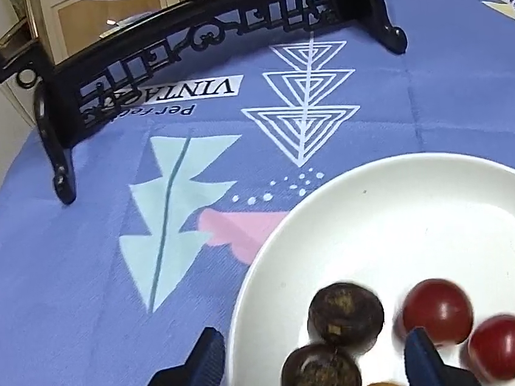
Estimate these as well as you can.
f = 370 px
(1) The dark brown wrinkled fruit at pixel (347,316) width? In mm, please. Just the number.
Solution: 41
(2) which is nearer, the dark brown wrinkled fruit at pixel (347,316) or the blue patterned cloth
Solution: dark brown wrinkled fruit
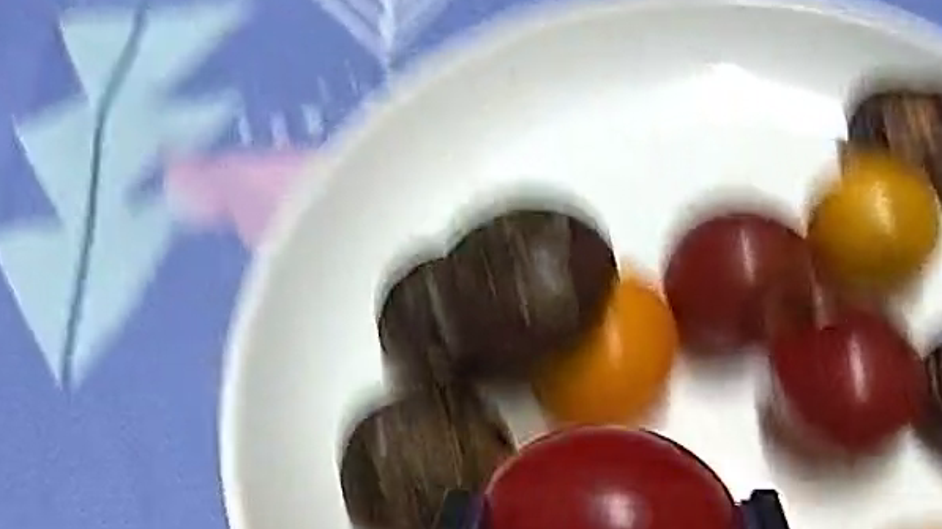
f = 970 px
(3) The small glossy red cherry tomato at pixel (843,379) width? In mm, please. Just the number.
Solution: 39
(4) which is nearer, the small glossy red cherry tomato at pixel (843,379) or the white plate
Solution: small glossy red cherry tomato
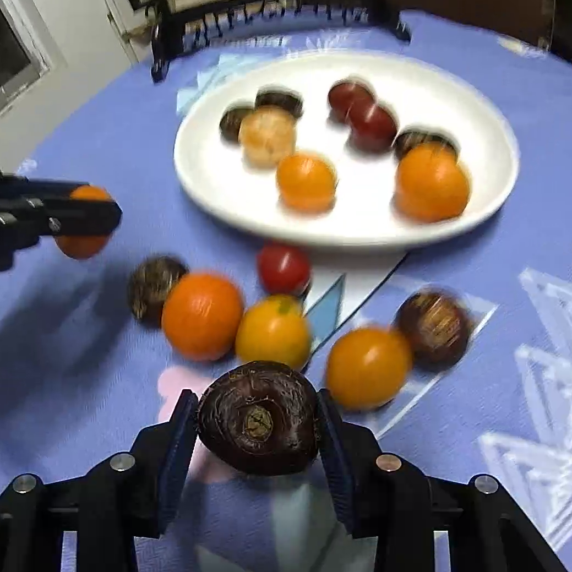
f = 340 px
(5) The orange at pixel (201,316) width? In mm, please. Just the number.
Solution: 37
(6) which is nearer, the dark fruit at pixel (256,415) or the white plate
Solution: dark fruit
